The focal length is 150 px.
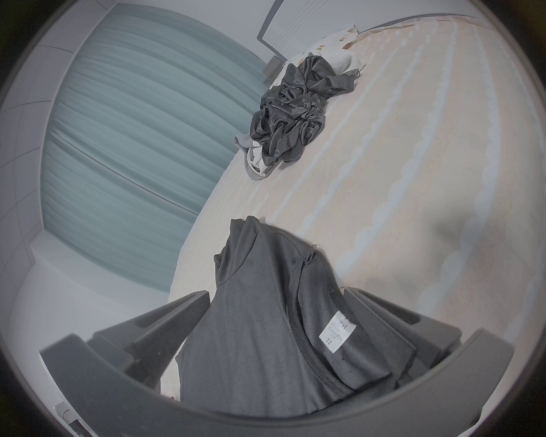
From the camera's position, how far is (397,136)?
0.426 ft

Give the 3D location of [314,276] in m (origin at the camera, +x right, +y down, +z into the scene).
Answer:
(0.044, 0.060, 0.145)

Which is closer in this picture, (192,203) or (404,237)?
(404,237)

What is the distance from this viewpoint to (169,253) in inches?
66.14

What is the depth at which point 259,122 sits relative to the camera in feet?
0.932

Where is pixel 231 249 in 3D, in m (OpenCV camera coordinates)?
(-0.095, 0.069, 0.325)

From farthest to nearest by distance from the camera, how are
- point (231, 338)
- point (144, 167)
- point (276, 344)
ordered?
point (144, 167), point (231, 338), point (276, 344)

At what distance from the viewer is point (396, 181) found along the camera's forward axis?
0.392ft

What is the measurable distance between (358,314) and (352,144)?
21.2 centimetres

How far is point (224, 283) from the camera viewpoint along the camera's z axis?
28.6 cm

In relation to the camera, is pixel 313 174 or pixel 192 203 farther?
pixel 192 203

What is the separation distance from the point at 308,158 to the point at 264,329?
0.937ft

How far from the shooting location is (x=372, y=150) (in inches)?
6.12

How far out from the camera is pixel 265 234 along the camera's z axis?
22.4 cm

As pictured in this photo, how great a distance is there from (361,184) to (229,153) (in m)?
1.482

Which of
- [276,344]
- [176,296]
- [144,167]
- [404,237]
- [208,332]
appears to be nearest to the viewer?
[404,237]

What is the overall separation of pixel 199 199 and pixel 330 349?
65.84 inches

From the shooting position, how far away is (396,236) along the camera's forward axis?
0.104m

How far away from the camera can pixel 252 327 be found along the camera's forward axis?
0.175m

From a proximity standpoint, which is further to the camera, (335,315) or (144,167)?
(144,167)

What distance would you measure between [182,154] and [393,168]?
63.01 inches

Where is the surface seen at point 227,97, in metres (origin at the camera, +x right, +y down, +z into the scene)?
(-0.431, -1.143, 1.112)

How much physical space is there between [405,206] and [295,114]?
0.288 meters
